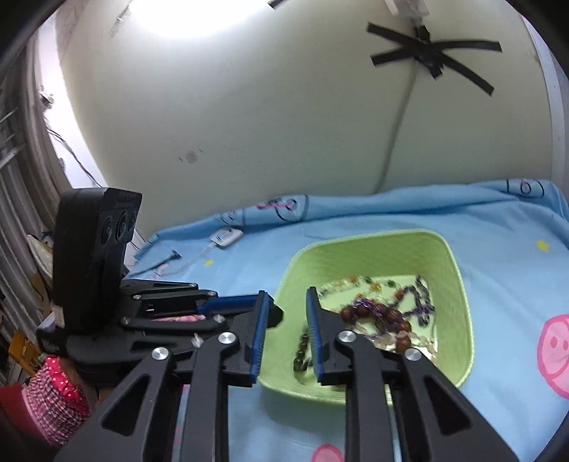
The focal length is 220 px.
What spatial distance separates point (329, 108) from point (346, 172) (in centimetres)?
10.9

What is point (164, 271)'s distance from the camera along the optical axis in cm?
49.7

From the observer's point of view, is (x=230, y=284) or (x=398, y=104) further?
(x=230, y=284)

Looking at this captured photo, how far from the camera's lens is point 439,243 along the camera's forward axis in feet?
0.583

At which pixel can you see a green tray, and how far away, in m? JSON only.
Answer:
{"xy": [458, 284], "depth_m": 0.132}

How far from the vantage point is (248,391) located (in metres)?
0.185

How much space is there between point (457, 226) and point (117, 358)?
0.360 meters

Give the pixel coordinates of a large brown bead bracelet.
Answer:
(387,320)

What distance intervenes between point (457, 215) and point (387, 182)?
0.128 meters

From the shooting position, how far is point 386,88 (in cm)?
22.8

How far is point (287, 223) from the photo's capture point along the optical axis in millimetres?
406

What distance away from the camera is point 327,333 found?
8.0 cm

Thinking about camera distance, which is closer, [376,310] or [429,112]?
[376,310]

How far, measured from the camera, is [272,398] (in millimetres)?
171

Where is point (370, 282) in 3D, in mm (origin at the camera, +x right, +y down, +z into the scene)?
(96, 45, 234)

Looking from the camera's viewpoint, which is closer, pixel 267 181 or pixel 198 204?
pixel 267 181

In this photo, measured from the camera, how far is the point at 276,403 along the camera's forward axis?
164 mm

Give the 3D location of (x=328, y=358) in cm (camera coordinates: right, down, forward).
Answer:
(1.5, 4.1, 7.0)

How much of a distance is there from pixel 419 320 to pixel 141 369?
20.9cm

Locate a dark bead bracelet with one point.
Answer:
(302, 349)
